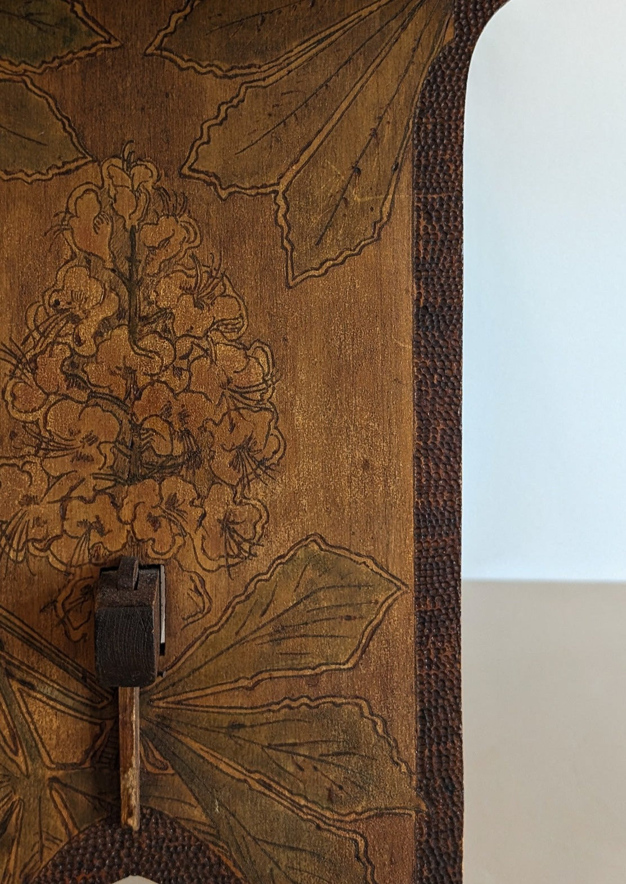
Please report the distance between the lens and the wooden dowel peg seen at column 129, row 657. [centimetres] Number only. 39.8
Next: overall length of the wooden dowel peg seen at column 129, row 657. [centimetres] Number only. 9.0
